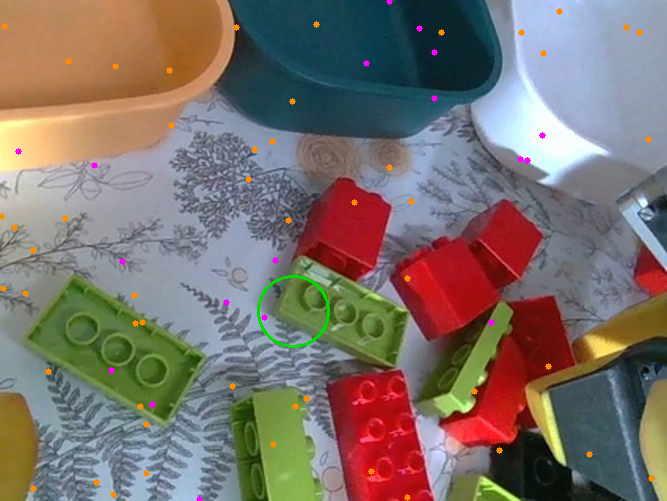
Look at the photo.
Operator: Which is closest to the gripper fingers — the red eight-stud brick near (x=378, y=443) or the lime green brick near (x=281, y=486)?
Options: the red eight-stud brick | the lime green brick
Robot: the lime green brick
